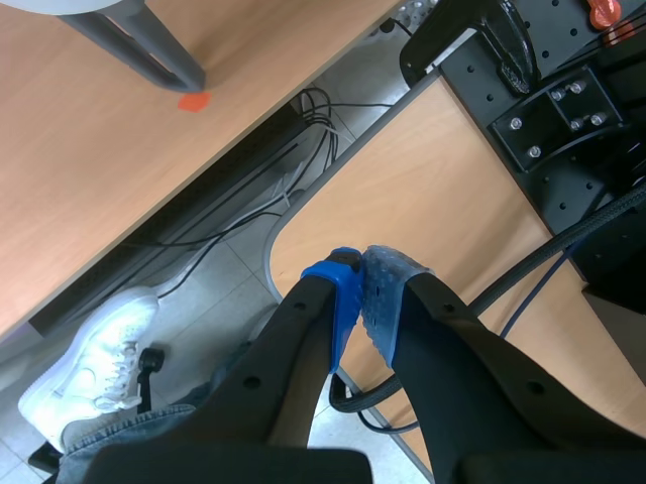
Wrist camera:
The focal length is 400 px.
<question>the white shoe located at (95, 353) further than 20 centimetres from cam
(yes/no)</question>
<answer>Yes</answer>
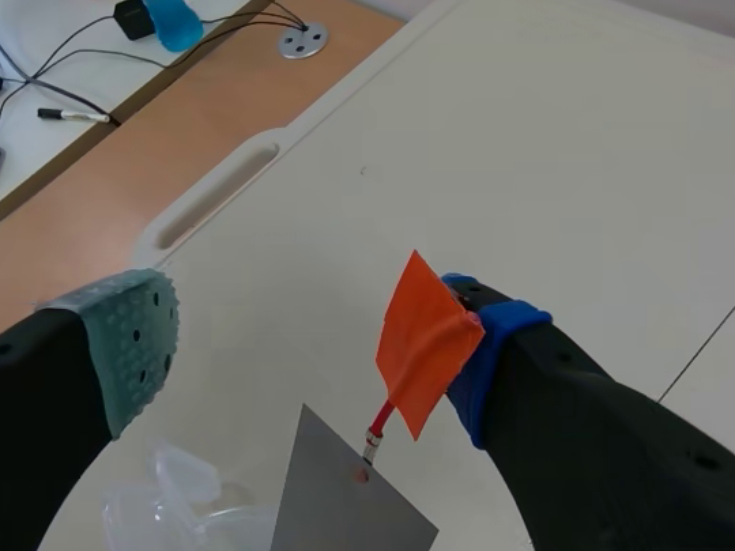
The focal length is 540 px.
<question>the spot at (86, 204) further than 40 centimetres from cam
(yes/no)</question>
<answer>Yes</answer>
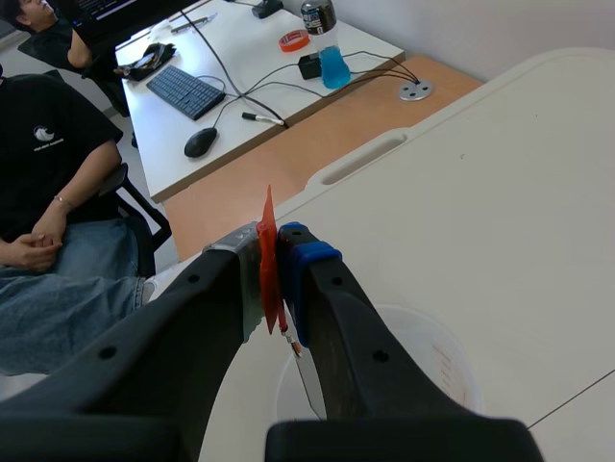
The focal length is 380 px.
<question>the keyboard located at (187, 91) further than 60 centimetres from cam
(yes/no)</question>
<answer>Yes</answer>
